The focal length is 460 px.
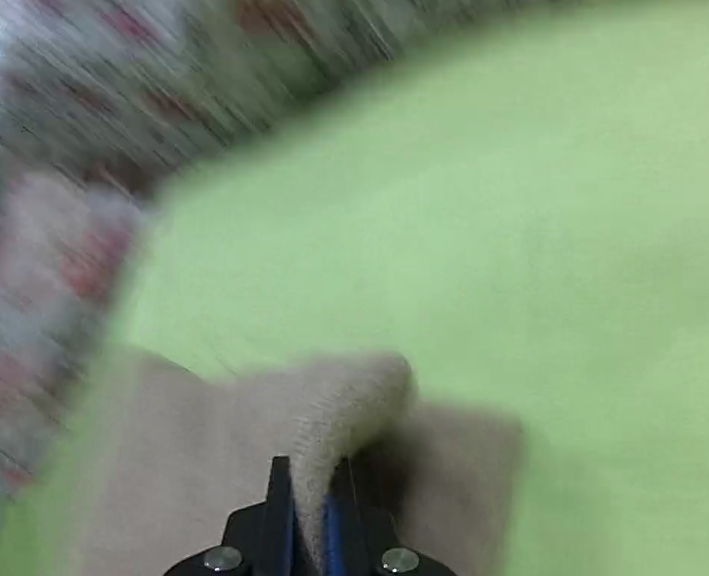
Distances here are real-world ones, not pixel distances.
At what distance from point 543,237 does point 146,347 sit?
0.33 meters

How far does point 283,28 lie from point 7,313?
1.370ft

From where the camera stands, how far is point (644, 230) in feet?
0.54

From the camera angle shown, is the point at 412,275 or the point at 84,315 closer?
the point at 412,275

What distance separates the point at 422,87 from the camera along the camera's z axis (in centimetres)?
29.7

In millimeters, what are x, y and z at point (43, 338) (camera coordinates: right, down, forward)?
(-339, 45, 423)

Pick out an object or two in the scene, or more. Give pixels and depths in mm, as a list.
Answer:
- sheet [611,232]: 174 mm

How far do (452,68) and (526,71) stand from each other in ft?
0.19

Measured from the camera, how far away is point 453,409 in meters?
0.18

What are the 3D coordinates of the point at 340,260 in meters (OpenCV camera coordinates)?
(-0.008, -0.016, 0.264)

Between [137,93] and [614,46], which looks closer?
[614,46]

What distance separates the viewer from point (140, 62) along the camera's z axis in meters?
0.33

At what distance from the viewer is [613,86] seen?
0.20 metres

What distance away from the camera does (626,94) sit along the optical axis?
0.640ft

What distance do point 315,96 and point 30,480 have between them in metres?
0.54

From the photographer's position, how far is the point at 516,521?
14.1 cm

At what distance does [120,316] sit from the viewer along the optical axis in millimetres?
446

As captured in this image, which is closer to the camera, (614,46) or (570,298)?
(570,298)
